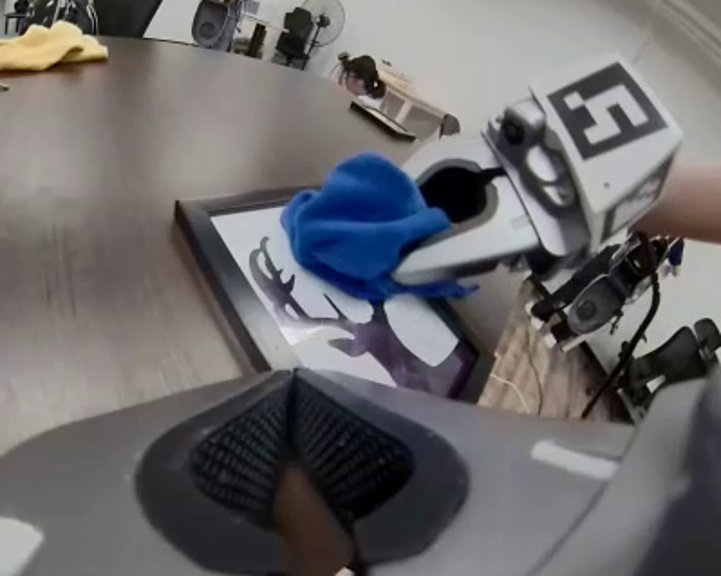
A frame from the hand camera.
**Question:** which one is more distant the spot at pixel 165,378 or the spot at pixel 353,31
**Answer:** The spot at pixel 353,31

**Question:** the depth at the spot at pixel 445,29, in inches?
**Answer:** Around 90.7 inches

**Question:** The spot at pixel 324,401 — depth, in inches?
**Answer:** Around 3.7 inches

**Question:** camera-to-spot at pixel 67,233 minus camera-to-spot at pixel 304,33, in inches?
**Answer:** Around -107.6 inches

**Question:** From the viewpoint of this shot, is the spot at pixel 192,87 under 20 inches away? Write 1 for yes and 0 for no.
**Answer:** 1

